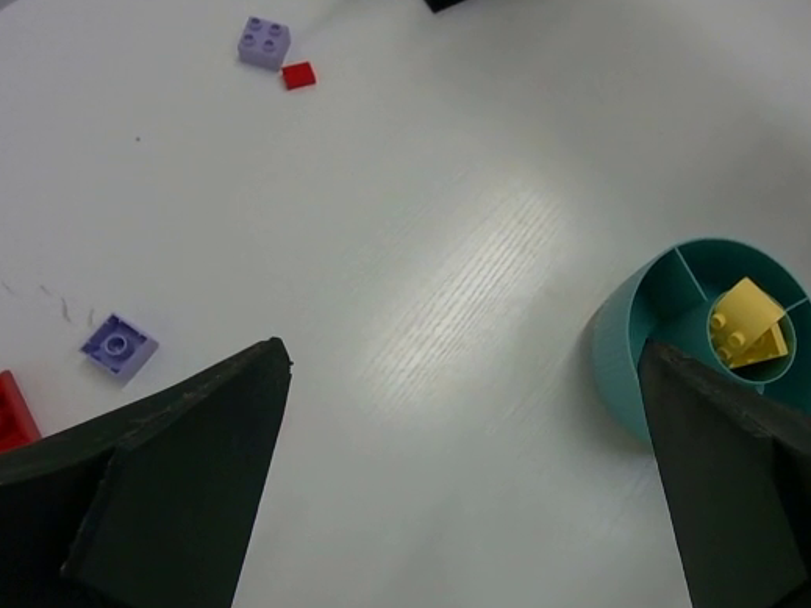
Question: If each half of the frame held a separate inventory, which half's inventory, left or right, would be missing the lilac brick at (119, 346)? Answer in JSON.
Answer: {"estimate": "right"}

Question: If a robot used the yellow bricks at (747, 324)'s position as its estimate of where the lilac brick at (119, 346) is, which way would that estimate be off in the image, left or right? Answer in JSON.
Answer: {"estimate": "right"}

Question: To centre the yellow bricks at (747, 324) by trimming the frame, which side should I trim, left or right? Answer in JSON.
Answer: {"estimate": "left"}

Question: Would rotating the camera to the right push the red brick at (2, 413) further from the centre of view? Answer in JSON.
Answer: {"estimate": "yes"}

